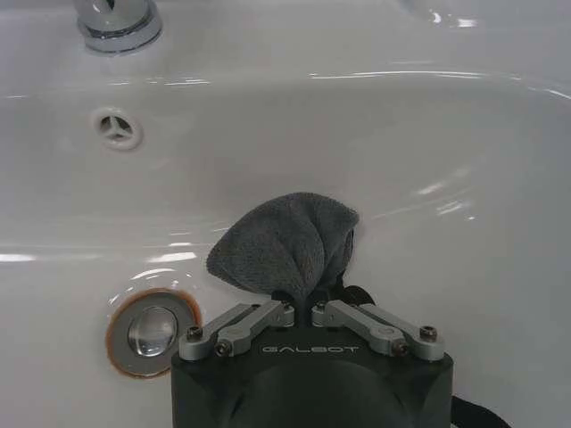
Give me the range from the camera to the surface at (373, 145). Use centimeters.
21.0 centimetres
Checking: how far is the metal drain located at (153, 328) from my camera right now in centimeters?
24.8 centimetres
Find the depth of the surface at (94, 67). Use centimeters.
20.7 centimetres
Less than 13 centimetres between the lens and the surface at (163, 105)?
no
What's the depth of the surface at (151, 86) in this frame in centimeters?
19.7 centimetres
